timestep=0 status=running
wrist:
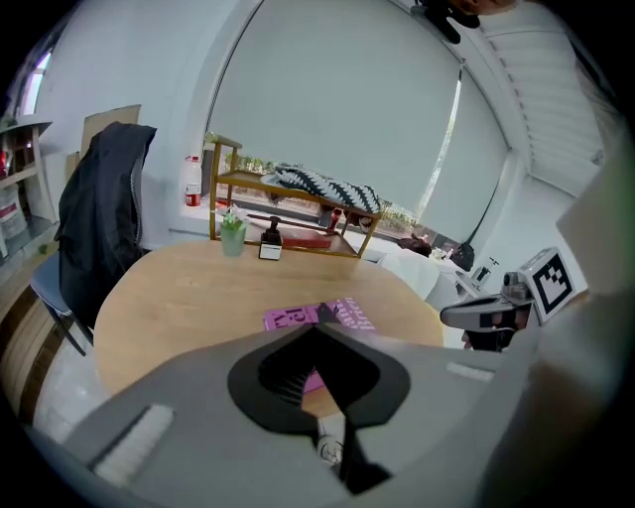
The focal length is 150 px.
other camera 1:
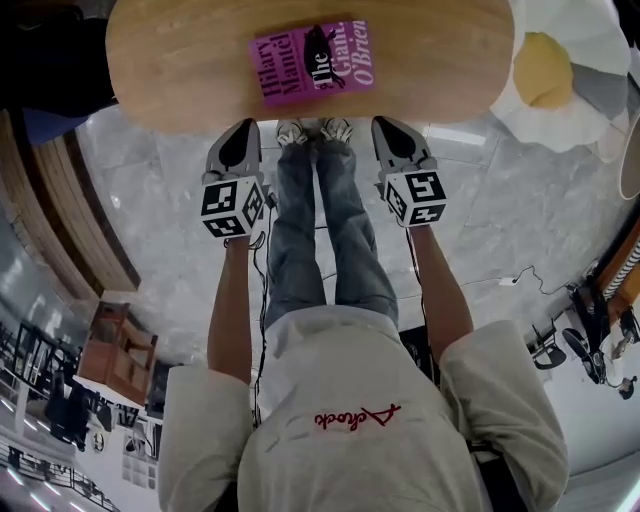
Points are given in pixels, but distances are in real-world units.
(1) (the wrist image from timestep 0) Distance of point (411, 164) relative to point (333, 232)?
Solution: Approx. 86.1 cm.
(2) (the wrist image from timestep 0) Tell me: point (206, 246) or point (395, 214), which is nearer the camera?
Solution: Point (206, 246).
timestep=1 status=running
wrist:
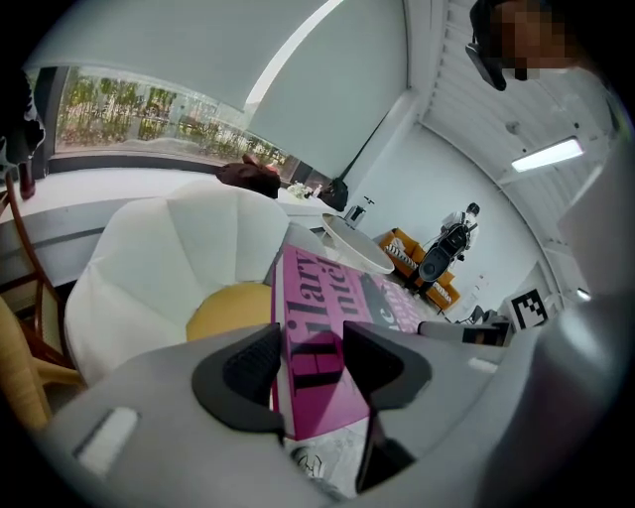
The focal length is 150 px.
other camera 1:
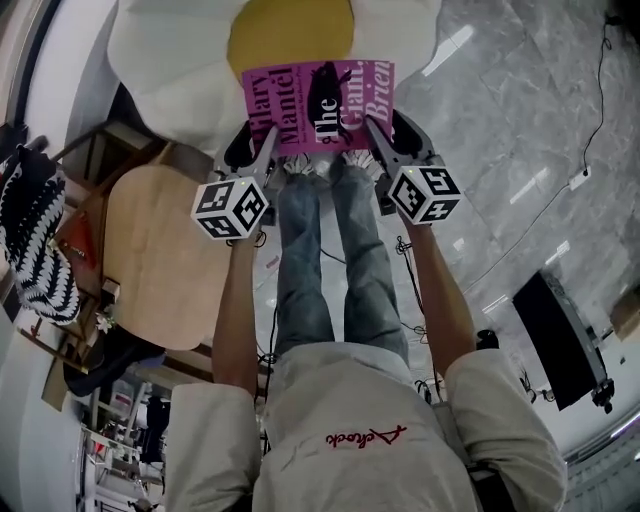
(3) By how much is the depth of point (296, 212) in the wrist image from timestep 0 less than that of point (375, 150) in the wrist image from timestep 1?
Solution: 65.6 cm.
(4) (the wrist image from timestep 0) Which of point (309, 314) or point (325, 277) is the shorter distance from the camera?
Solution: Point (309, 314).
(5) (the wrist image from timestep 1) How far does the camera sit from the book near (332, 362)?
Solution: Approx. 9.8 cm.
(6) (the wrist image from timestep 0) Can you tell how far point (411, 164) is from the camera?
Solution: Approx. 95.0 cm.
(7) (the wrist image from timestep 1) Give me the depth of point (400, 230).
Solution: Approx. 259.4 cm.
